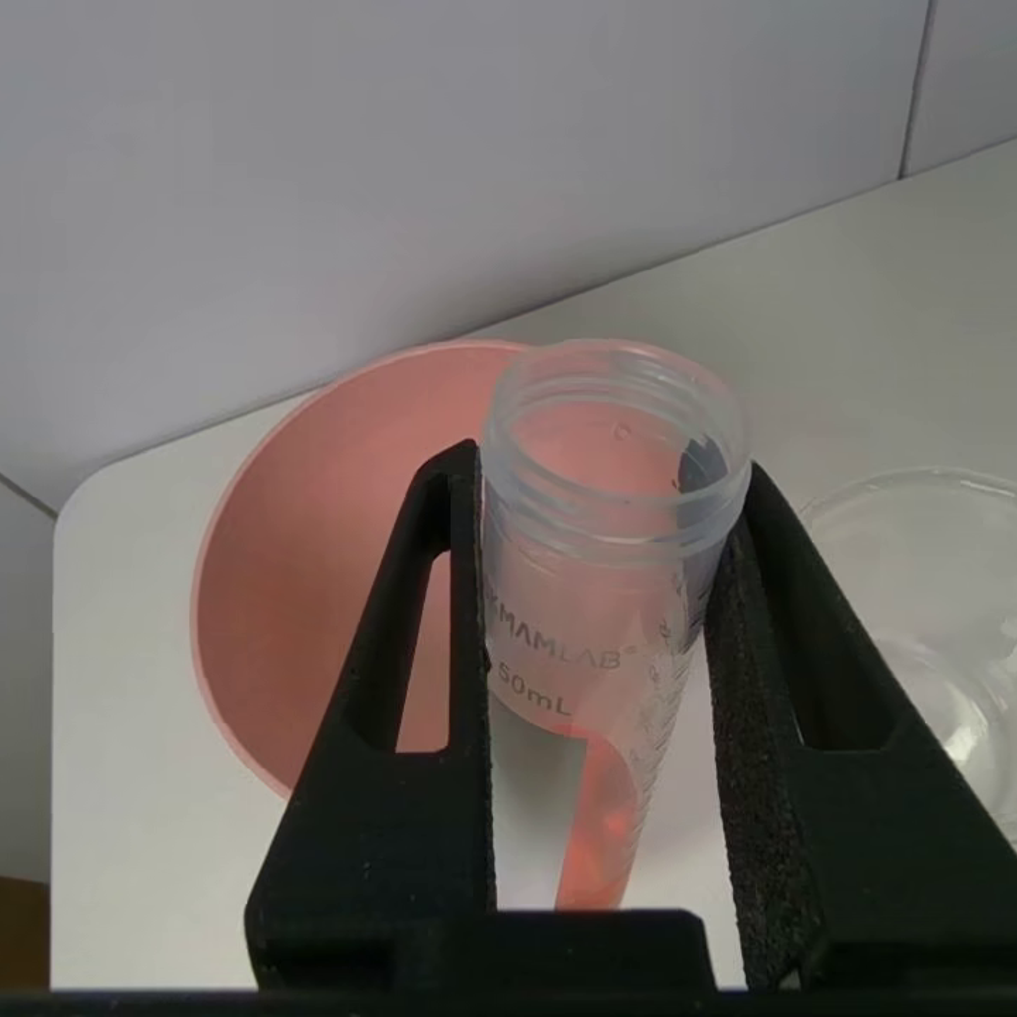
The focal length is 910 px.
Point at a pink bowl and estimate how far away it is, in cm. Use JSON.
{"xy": [321, 591], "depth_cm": 31.6}
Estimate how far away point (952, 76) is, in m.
0.342
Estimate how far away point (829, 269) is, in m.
0.370
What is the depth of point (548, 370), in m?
0.123
